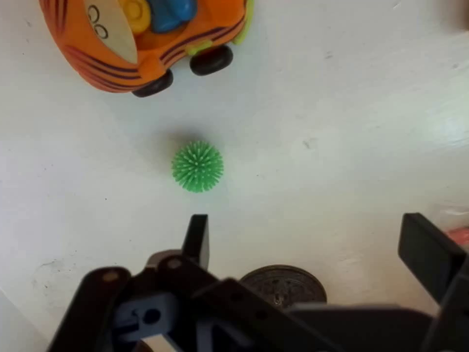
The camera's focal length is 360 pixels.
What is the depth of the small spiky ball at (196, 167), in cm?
26.1
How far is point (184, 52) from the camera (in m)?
0.20
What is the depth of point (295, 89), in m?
0.26
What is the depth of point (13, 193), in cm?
30.1
